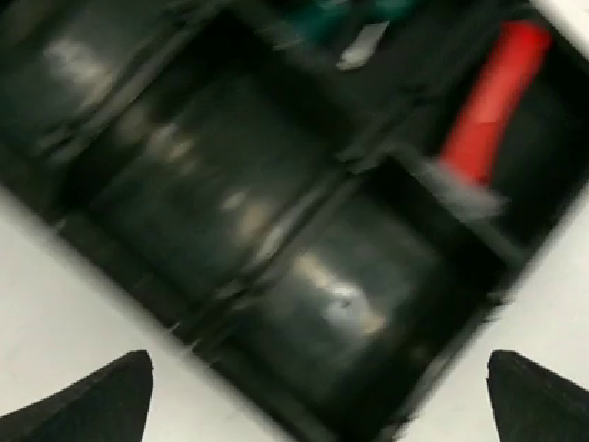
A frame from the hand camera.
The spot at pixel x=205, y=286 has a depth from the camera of 14.3 inches.
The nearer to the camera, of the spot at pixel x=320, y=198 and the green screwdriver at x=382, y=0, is the spot at pixel x=320, y=198.
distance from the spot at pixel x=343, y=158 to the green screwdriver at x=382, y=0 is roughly 5.3 inches
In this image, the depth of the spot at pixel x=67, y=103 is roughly 14.5 inches.
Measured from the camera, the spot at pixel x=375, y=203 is 15.1 inches away.
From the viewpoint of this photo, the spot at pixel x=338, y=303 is 14.8 inches away.
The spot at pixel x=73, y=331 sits 14.1 inches from the camera.
